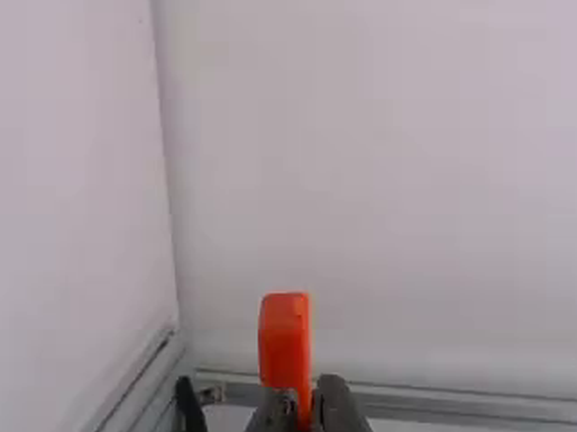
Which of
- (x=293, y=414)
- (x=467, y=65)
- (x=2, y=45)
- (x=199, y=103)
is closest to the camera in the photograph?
(x=293, y=414)

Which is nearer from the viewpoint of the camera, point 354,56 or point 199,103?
point 354,56

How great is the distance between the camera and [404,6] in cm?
84.3

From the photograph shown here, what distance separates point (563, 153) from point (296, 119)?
13.33 inches

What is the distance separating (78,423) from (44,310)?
0.499 ft

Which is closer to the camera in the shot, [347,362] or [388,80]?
[388,80]

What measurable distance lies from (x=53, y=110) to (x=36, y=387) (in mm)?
266

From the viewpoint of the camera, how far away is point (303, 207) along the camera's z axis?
95.9 cm

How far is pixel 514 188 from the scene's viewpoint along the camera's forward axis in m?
0.888

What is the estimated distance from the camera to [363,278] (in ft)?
3.200

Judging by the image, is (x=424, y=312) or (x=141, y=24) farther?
(x=424, y=312)

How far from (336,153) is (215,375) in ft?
1.187

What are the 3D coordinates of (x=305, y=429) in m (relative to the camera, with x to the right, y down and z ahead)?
(0.002, 0.027, 0.091)

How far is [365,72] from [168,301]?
0.423m

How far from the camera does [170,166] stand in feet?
3.213

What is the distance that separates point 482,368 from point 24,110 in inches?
27.01

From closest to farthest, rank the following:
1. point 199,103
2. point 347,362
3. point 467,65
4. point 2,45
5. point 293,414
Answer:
1. point 293,414
2. point 2,45
3. point 467,65
4. point 199,103
5. point 347,362

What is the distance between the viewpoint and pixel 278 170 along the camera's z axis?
3.114ft

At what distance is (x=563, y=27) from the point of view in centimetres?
81.1

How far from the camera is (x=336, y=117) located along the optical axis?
0.908 m

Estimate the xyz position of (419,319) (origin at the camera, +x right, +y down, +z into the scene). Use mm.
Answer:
(180, 141, 980)

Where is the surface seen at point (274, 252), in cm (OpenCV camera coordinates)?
(-1.9, 5.0, 99.0)

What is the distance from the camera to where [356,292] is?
985 mm
